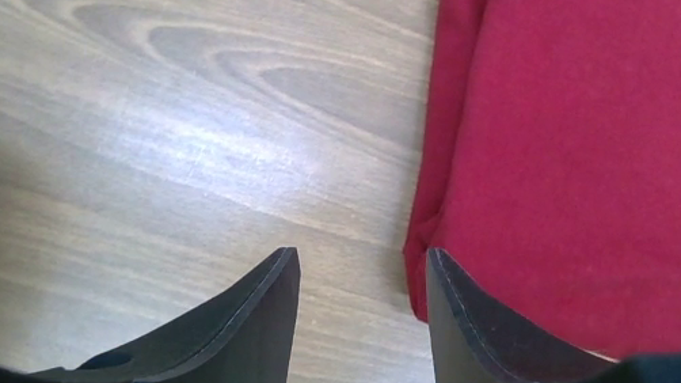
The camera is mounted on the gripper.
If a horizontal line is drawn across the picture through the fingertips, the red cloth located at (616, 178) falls above it.
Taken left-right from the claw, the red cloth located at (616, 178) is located 13.0 centimeters right.
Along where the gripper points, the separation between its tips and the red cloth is 10.5 centimeters.
